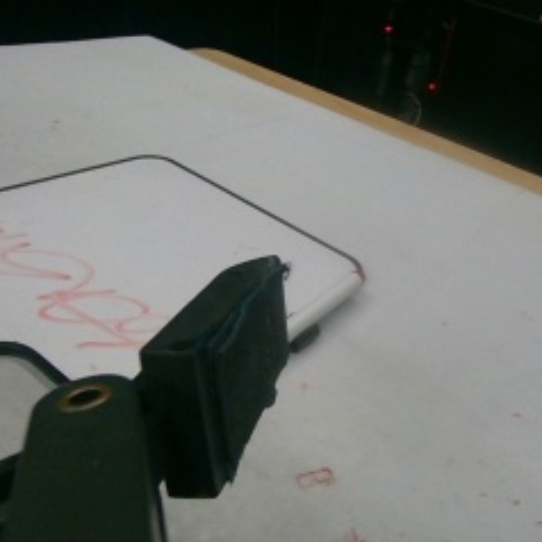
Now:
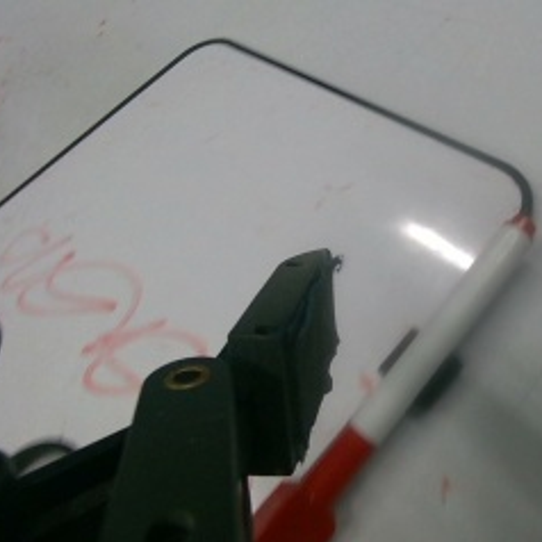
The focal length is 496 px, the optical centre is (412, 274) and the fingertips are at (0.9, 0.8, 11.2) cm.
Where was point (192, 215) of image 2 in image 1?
[139, 241]
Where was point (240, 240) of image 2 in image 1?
[178, 260]
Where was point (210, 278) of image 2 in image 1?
[154, 275]
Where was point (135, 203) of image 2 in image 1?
[88, 227]
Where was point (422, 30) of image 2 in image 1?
[305, 190]
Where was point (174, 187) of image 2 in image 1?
[123, 224]
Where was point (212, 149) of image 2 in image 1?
[156, 211]
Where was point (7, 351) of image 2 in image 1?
out of view
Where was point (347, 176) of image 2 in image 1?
[254, 243]
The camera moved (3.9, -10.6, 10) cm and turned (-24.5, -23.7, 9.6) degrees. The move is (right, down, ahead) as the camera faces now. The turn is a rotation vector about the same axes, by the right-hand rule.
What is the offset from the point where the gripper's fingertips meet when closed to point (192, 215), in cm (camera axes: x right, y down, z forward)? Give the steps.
Match in image 1: (139, 241)
Lens distortion: small
Corrected for the turn = (139, 241) rotated by (24.5, 23.7, -9.6) degrees = (335, 56)
Parallax in y = 56 - 215 = -159 px
Pixels from centre = 56 - 274 = -218 px
Depth = (focal length * move down - pixels from centre * move ahead) / parallax = (496 * (-10.6) - (-218) * 10) / (-159) = (-5257.6 - (-2180)) / (-159) = -3077.6 / (-159) = 19.4 cm
Right of the camera = (x - centre x) * depth / focal length = (192 - 412) * 19.4 / 496 = -8.6 cm
Down from the camera = (y - centre y) * depth / focal length = (215 - 274) * 19.4 / 496 = -2.3 cm
From the fingertips = (right, down, depth) - fingertips = (-8.6, -2.3, 19.4) - (0.9, 0.8, 11.2) = (-9.5, -3.1, 8.2) cm
Between the fingers? no
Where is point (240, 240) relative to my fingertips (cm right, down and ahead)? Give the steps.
Match in image 1: (178, 260)
Lens distortion: small
Corrected for the turn = (178, 260) rotated by (24.5, 23.7, -9.6) degrees = (373, 66)
Parallax in y = 66 - 240 = -174 px
Pixels from centre = 66 - 274 = -208 px
Depth = (focal length * move down - pixels from centre * move ahead) / parallax = (496 * (-10.6) - (-208) * 10) / (-174) = (-5257.6 - (-2080)) / (-174) = -3177.6 / (-174) = 18.3 cm
Right of the camera = (x - centre x) * depth / focal length = (240 - 412) * 18.3 / 496 = -6.3 cm
Down from the camera = (y - centre y) * depth / focal length = (240 - 274) * 18.3 / 496 = -1.3 cm
From the fingertips = (right, down, depth) - fingertips = (-6.3, -1.3, 18.3) - (0.9, 0.8, 11.2) = (-7.2, -2.1, 7.1) cm
Between the fingers? no
